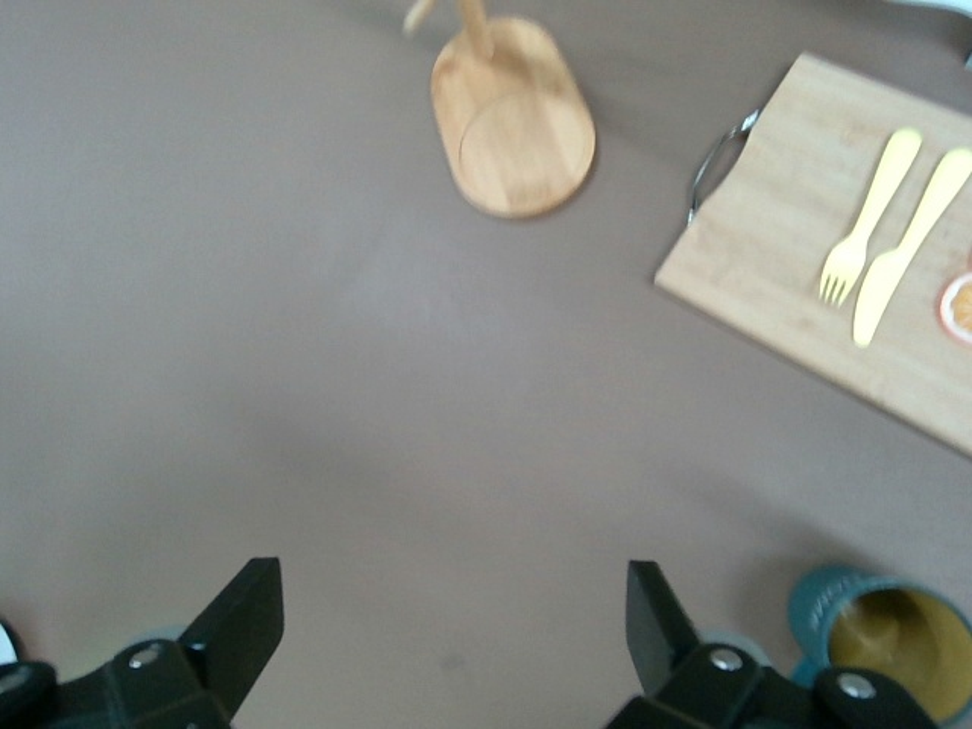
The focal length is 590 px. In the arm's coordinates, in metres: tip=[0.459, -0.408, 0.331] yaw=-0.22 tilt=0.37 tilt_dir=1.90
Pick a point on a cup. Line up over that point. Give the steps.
Cup: pixel (890, 632)
Spot straight below the gripper: (562, 535)
Error right in the image ≈ 0.222 m
Error up in the image ≈ -0.063 m
Image right, in the arm's axes = (cos(yaw), sin(yaw)) = (cos(-0.22), sin(-0.22)) = (0.976, -0.218)
Image up, in the arm's axes = (-sin(yaw), cos(yaw)) = (0.218, 0.976)
Move = error right × image right + error up × image up = 0.222 × (0.976, -0.218) + (-0.063) × (0.218, 0.976) = (0.203, -0.110) m
Target = tip + move = (0.459, -0.408) + (0.203, -0.110) = (0.662, -0.518) m
Distance to move = √(0.203² + (-0.110)²) = 0.231 m
Lined up to begin with (within 0.02 m)? 0.231 ≥ 0.02, so no
